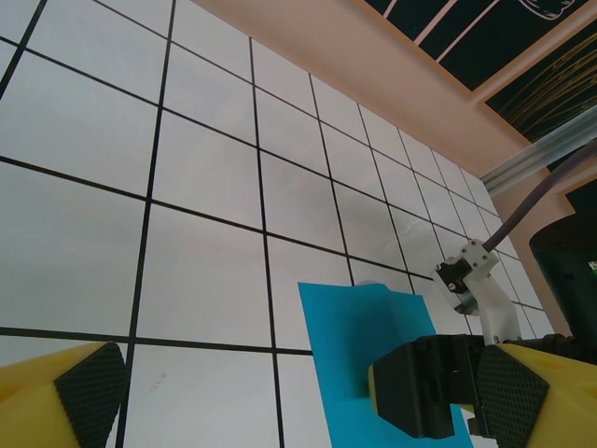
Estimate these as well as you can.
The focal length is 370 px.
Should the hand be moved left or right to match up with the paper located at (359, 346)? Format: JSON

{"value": "right"}

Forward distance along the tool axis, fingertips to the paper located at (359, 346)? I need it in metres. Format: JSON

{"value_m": 0.173}

